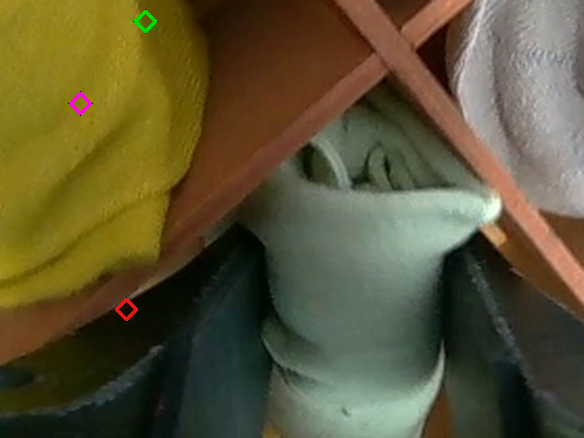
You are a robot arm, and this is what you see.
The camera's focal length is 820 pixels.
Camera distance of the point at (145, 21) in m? 0.097 m.
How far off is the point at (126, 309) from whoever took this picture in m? 0.100 m.
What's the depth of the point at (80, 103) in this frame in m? 0.091 m.
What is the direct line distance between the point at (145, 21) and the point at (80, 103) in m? 0.013 m.
